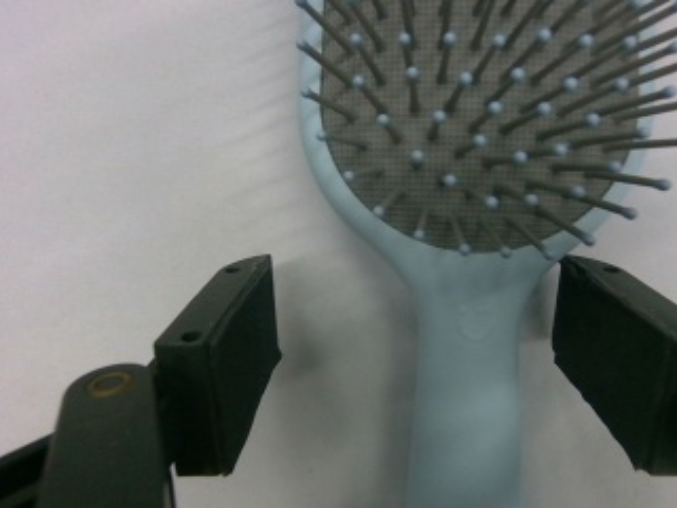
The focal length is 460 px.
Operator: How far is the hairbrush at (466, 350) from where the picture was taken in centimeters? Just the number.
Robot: 8.2
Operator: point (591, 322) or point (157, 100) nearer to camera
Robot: point (591, 322)
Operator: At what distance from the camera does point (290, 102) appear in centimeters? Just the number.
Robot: 11.4
